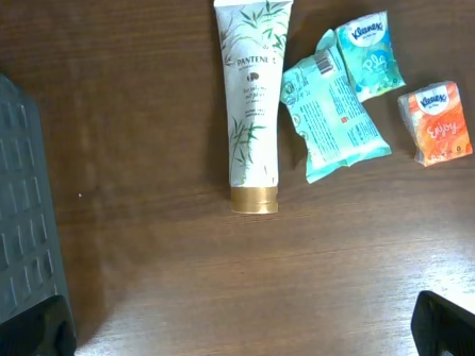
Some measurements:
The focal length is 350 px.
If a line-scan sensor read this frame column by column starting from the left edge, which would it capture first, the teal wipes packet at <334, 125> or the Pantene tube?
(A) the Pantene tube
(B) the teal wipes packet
A
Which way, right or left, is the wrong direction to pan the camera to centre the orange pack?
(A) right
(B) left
B
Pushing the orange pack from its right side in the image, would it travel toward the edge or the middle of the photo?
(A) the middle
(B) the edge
A
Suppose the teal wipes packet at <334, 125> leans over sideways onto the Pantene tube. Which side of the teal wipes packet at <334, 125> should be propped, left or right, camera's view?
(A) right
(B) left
B
